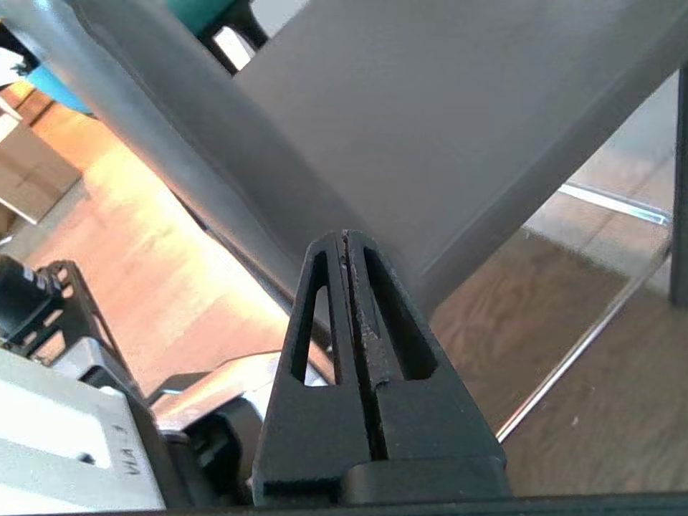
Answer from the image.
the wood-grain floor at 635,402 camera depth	0.703m
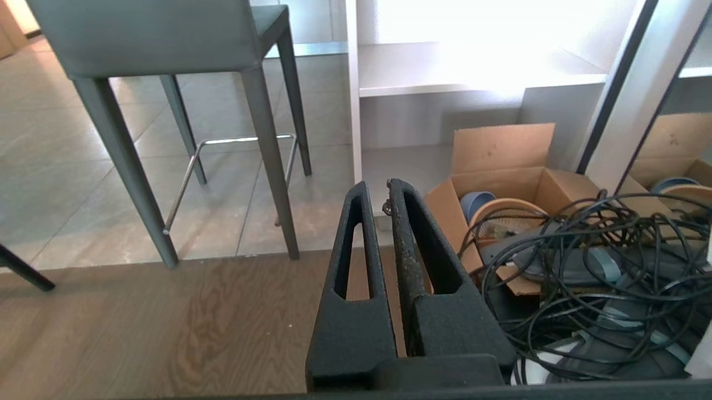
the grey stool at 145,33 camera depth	0.645m
